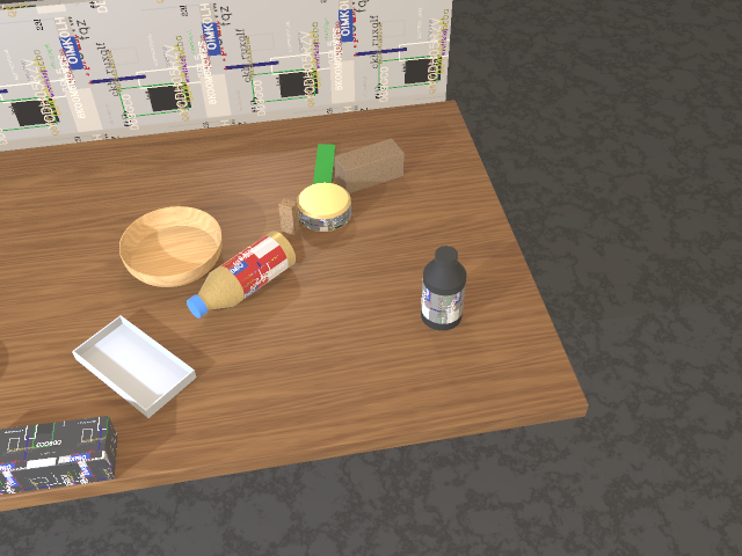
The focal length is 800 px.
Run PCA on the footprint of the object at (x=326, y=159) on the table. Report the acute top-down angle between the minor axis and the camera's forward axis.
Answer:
Approximately 88°
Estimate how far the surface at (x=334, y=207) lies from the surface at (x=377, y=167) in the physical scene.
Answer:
Approximately 0.117 metres
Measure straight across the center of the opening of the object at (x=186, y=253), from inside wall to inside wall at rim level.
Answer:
Approximately 0.148 metres
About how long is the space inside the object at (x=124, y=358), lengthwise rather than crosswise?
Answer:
Approximately 0.147 metres
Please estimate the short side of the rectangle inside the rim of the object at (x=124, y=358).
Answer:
Approximately 0.078 metres
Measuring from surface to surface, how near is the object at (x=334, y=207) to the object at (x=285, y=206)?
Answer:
Approximately 0.007 metres
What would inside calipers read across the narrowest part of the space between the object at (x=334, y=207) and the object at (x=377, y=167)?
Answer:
Approximately 0.017 metres
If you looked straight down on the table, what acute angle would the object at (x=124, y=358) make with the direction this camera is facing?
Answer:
Approximately 50°
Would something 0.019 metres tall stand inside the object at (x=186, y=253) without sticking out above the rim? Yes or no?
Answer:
Yes
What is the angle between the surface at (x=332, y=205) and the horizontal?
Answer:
Approximately 0°
